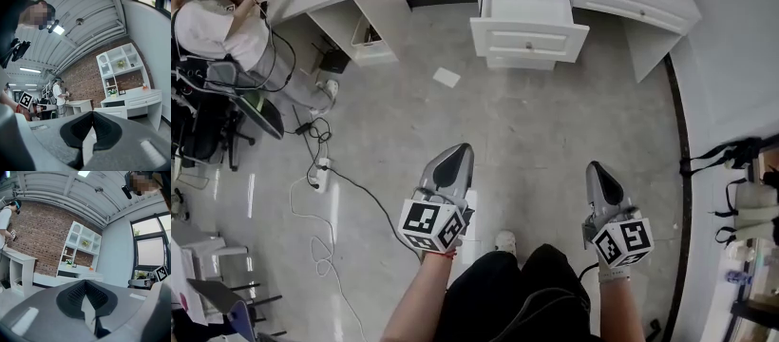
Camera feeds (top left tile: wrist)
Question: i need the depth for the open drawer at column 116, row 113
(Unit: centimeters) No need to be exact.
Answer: 44 cm

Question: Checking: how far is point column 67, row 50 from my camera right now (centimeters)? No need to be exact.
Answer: 195 cm

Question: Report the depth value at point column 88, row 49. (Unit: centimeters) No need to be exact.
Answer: 169 cm

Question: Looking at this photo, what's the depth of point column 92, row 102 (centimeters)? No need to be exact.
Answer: 165 cm

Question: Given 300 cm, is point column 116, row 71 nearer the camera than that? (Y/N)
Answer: Y

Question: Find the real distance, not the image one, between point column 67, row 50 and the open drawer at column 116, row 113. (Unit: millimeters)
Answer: 2650 mm

